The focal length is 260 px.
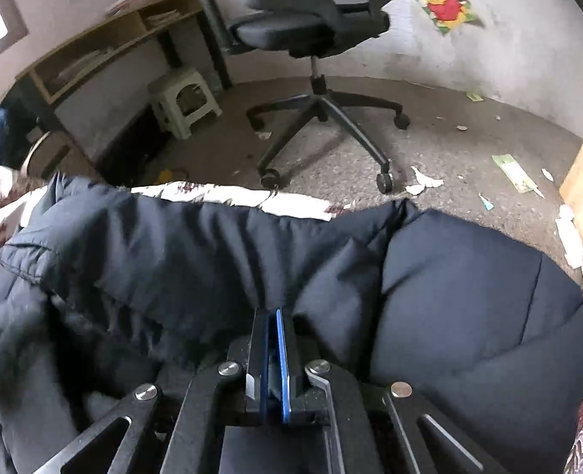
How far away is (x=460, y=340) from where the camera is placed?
8.1cm

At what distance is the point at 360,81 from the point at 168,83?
968 mm

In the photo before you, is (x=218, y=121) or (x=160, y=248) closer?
(x=160, y=248)

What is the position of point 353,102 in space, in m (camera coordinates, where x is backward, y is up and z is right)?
(-0.859, 0.492, 0.234)

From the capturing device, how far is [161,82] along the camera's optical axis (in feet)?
3.311

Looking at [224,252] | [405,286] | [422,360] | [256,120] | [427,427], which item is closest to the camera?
[427,427]

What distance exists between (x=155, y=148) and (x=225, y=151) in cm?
43.7

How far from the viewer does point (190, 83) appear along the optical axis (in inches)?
40.68

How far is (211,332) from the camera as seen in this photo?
0.388 feet

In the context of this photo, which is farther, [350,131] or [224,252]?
[350,131]

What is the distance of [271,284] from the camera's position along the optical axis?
0.415 ft

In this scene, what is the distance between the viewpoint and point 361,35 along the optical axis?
472 mm

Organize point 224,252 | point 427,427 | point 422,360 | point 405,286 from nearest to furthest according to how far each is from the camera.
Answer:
point 427,427 → point 422,360 → point 405,286 → point 224,252

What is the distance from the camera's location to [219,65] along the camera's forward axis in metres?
1.282

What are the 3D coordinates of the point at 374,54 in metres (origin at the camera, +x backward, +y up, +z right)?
(-1.097, 0.966, 0.459)

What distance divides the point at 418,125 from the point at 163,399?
1182 mm

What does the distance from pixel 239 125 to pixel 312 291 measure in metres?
1.170

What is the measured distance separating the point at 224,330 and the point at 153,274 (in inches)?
1.76

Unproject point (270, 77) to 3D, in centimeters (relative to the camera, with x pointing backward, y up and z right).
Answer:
(-134.6, 94.2, -10.8)

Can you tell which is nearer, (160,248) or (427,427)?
(427,427)

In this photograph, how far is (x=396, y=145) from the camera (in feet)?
2.925

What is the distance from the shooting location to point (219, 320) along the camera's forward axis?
0.121 m
